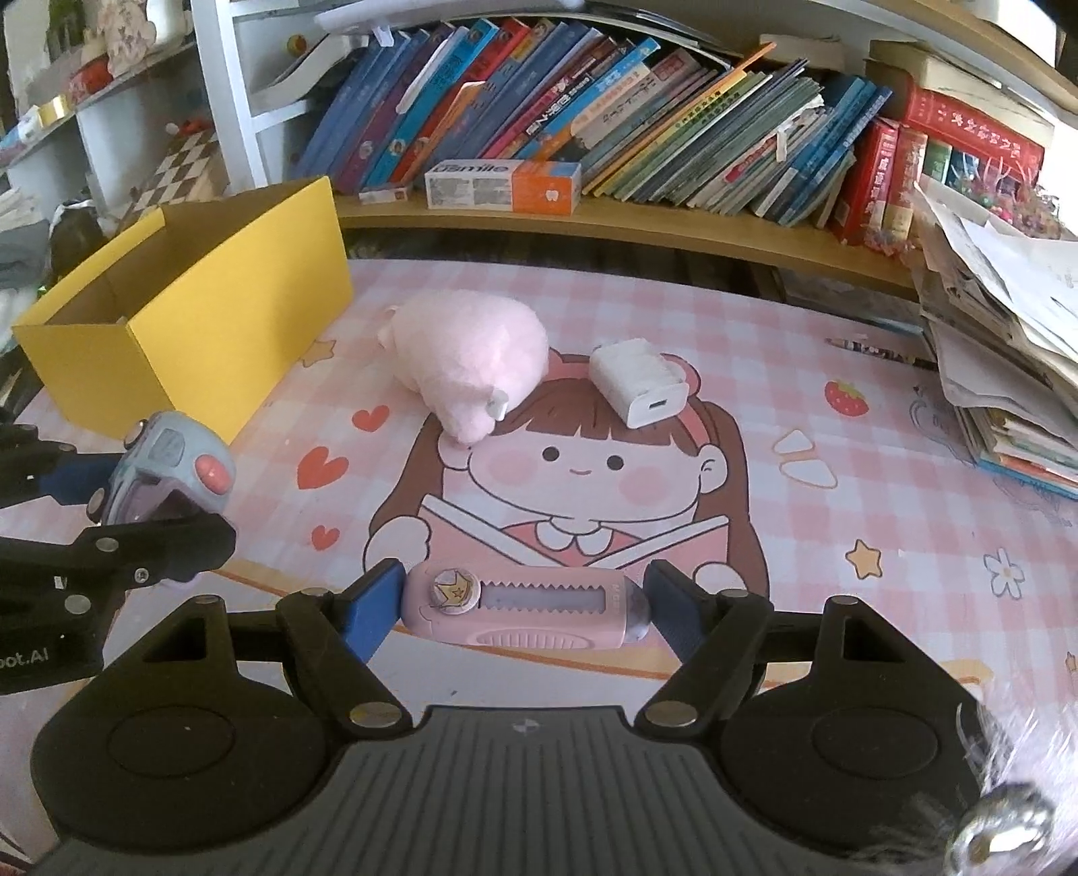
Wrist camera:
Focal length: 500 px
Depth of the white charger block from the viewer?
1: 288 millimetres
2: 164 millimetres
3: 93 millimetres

1

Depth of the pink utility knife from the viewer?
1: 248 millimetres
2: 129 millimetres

2

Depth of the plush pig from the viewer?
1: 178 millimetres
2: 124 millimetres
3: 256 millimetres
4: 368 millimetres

3

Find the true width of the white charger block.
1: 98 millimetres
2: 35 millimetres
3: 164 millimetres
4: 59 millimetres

4

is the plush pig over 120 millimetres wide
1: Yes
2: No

2

